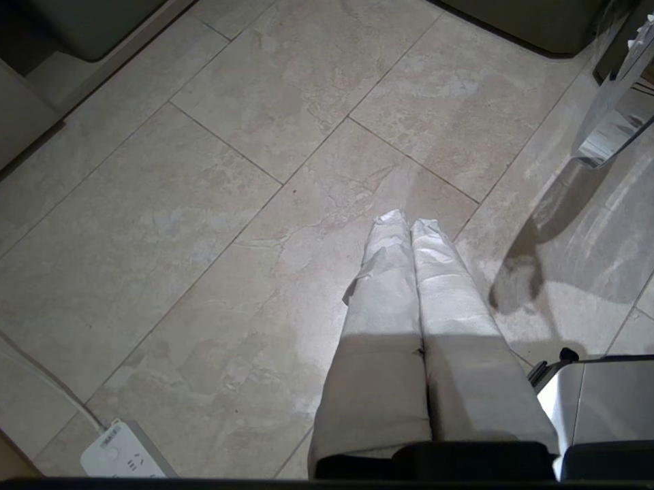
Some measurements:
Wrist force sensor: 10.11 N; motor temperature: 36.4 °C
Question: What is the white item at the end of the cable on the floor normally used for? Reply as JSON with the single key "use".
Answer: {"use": "supplying electricity to plugged-in devices"}

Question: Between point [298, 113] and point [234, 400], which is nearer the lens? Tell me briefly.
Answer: Of point [234, 400] and point [298, 113], the camera is closer to point [234, 400].

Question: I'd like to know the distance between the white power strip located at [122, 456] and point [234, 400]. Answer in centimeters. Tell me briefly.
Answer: The distance from the white power strip located at [122, 456] to point [234, 400] is 19.4 centimeters.

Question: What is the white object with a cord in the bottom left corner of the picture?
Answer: A power strip

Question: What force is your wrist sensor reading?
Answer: My wrist force sensor is reading 10.11 N.

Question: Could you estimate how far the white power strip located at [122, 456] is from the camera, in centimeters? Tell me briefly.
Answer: From the lens, the white power strip located at [122, 456] is about 74.9 centimeters away.

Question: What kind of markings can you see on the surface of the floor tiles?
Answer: The floor tiles have a marble-like pattern with irregular veins and mottled patches.

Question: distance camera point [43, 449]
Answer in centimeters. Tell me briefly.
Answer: The camera is separated from point [43, 449] by 79.6 centimeters.

